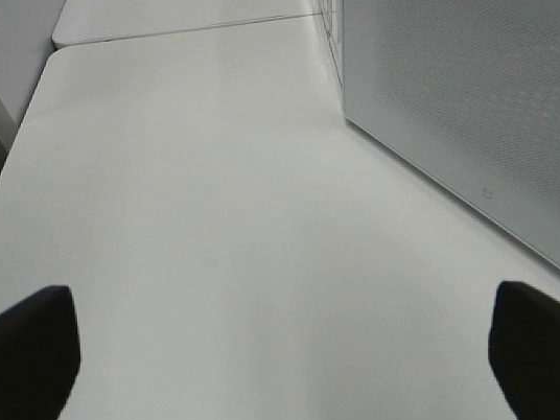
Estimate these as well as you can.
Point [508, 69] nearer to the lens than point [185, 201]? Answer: Yep
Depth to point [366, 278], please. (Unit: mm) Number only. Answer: 414
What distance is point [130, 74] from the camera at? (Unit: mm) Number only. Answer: 637
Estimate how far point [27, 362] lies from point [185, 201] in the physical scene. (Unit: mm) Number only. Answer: 393
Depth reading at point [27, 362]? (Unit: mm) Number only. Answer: 101
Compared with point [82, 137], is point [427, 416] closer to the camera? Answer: Yep
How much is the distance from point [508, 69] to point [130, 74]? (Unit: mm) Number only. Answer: 460
